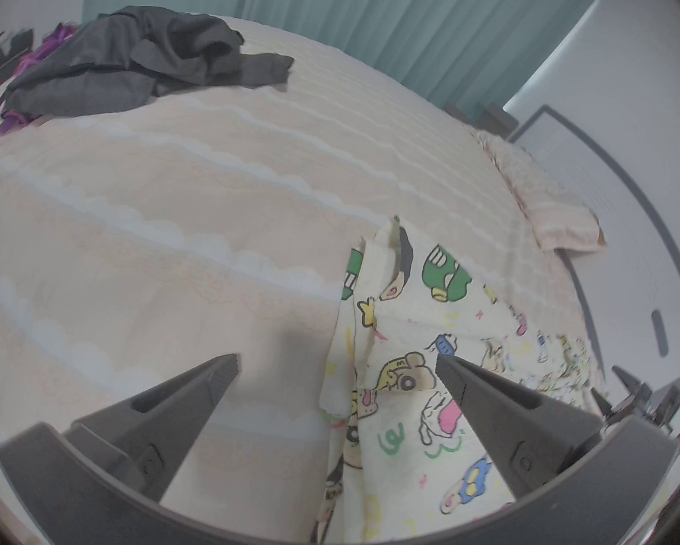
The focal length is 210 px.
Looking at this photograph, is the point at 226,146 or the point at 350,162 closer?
the point at 226,146

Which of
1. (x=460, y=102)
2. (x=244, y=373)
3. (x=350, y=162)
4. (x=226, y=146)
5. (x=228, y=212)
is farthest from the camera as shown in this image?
(x=460, y=102)

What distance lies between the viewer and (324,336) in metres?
0.12

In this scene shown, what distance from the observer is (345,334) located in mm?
118

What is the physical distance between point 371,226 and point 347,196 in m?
0.03

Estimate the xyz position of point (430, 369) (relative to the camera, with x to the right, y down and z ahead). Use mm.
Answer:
(53, 58, 116)

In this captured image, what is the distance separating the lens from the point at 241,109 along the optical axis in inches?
6.81

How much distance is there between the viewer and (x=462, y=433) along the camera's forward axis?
0.363ft

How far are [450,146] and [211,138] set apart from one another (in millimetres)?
555

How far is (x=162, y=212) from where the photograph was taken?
10.1 centimetres

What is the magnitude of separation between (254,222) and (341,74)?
0.55m

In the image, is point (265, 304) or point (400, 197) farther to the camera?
point (400, 197)

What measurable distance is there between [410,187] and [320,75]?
34.6 centimetres

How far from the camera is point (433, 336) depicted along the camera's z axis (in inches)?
4.93

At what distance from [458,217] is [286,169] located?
0.746ft

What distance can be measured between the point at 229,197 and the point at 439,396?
0.620ft

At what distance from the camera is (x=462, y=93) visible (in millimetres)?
1036

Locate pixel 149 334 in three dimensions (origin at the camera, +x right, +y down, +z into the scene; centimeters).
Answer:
(-8.9, 3.1, 7.7)

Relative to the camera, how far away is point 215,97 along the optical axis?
16.7 centimetres

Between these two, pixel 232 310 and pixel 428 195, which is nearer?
pixel 232 310

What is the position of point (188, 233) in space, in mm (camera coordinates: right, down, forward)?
(-87, -21, 105)

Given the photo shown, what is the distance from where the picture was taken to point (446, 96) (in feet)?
3.51

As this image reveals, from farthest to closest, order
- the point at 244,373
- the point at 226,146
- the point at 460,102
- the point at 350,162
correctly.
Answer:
the point at 460,102
the point at 350,162
the point at 226,146
the point at 244,373
